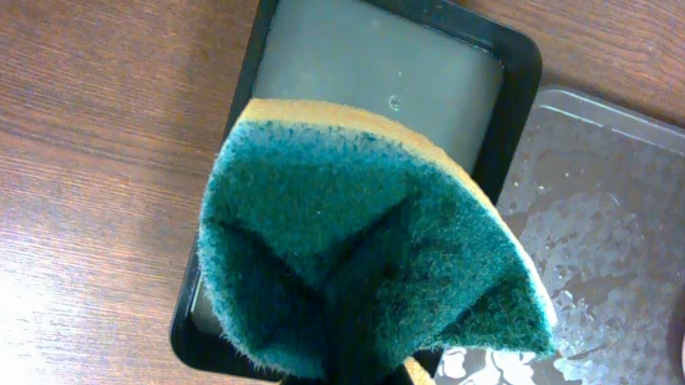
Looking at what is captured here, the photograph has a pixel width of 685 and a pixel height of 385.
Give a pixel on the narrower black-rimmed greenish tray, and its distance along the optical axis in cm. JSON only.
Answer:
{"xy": [386, 74], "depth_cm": 28.7}

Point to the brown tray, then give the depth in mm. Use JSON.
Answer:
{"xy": [625, 222], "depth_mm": 347}

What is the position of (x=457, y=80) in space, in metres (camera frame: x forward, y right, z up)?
(0.296, 0.085, 0.082)

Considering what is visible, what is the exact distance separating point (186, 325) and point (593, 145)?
0.345 metres

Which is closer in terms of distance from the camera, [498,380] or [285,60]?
[285,60]

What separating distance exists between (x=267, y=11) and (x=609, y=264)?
34.9cm

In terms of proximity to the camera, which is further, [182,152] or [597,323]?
[597,323]

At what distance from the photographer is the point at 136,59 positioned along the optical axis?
10.35 inches

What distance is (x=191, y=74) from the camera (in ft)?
0.883

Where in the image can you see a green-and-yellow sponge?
(363,259)

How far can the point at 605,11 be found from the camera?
0.319m

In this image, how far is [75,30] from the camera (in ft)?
0.843

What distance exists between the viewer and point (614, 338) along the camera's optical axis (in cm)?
36.3

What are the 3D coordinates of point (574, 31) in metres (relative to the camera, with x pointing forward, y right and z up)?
(0.316, 0.185, 0.128)

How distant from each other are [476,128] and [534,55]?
63mm

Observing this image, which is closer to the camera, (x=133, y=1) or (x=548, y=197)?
(x=133, y=1)

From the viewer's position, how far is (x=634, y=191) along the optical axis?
0.344 metres

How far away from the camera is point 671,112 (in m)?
0.343

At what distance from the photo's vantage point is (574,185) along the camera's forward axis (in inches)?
13.09

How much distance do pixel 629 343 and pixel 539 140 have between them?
218 mm
